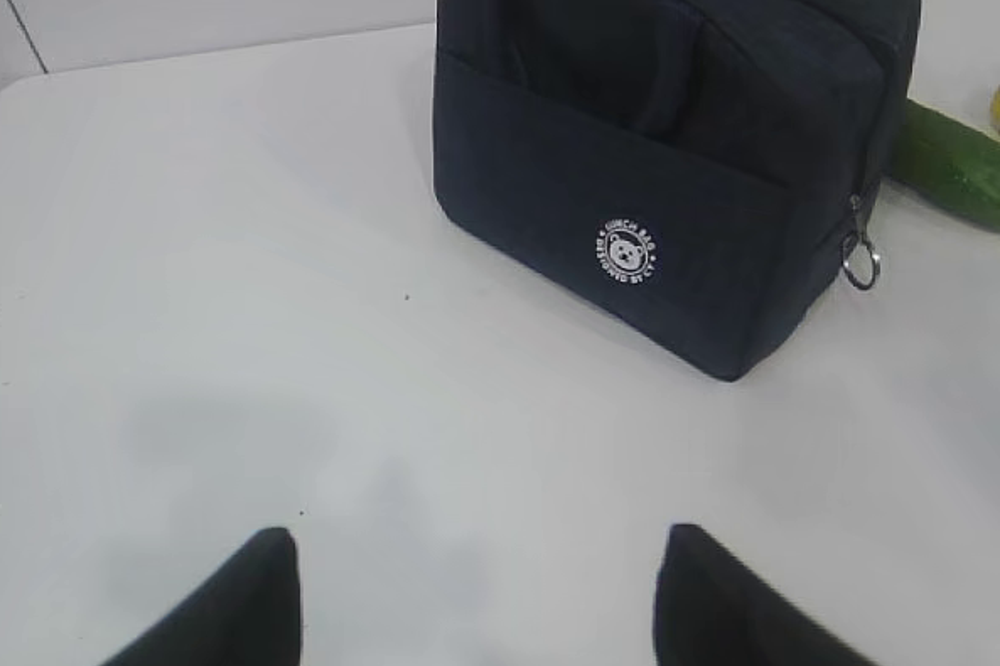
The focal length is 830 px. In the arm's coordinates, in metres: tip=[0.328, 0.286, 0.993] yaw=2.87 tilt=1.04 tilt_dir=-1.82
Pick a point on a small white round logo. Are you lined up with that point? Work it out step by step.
Small white round logo: pixel (631, 252)
Spot straight below the gripper: below the picture
Gap right in the picture ≈ 0.072 m
Gap up in the picture ≈ 0.251 m
Picture right, in the arm's axes = (cos(yaw), sin(yaw)) = (cos(2.87), sin(2.87)) = (-0.963, 0.268)
Picture up, in the arm's axes = (-sin(yaw), cos(yaw)) = (-0.268, -0.963)
Move = gap right × picture right + gap up × picture up = 0.072 × (-0.963, 0.268) + 0.251 × (-0.268, -0.963) = (-0.137, -0.222) m
New position = tip + move = (0.328, 0.286) + (-0.137, -0.222) = (0.191, 0.064) m
Distance to move = √((-0.137)² + (-0.222)²) = 0.261 m
Lined up (within 0.02 m)? 0.261 ≥ 0.02, so no
